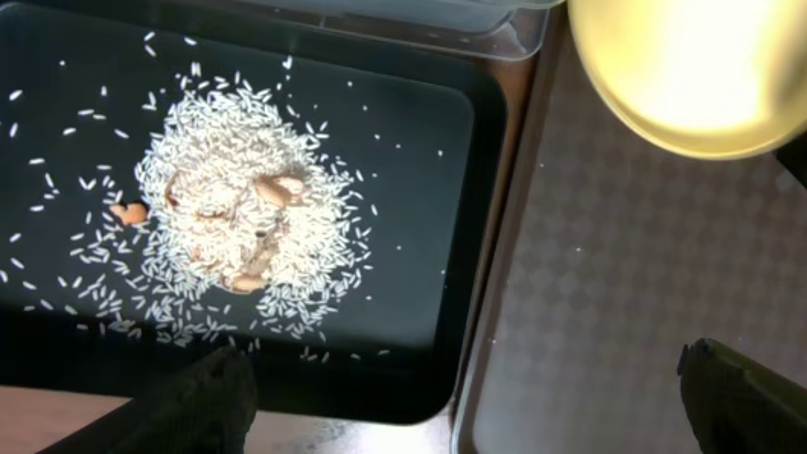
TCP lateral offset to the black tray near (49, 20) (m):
left by 0.207
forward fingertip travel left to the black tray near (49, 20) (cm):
18.7
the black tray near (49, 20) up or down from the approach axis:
up
